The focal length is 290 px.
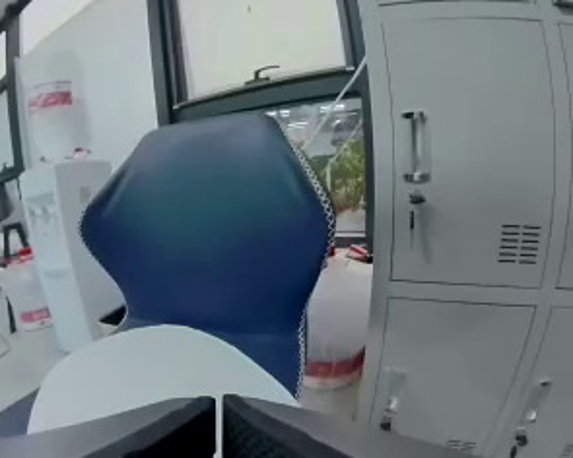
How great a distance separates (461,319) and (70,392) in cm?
64.5

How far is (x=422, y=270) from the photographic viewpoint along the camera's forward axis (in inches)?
19.62

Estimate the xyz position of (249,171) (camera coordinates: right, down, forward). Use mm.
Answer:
(-58, -93, 474)

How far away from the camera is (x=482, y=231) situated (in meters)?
0.461

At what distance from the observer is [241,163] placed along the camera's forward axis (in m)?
0.481

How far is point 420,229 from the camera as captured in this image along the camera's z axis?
48.8 cm

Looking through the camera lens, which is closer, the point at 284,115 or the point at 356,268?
the point at 356,268

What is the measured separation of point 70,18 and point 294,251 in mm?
2376

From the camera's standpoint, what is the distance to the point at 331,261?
77.3 cm

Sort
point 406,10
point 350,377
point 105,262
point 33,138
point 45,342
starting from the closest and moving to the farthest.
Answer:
point 406,10
point 105,262
point 350,377
point 33,138
point 45,342

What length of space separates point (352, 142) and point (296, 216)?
0.957 m

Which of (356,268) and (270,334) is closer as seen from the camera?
(270,334)

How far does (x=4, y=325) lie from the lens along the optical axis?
4.133ft

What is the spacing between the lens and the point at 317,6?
113.7 cm

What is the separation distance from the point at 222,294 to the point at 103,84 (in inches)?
69.15

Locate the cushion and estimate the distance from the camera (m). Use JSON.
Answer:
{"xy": [134, 361], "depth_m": 0.412}

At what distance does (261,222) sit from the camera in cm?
45.7

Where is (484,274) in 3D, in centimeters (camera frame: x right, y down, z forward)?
(33.6, 7.0, 46.9)
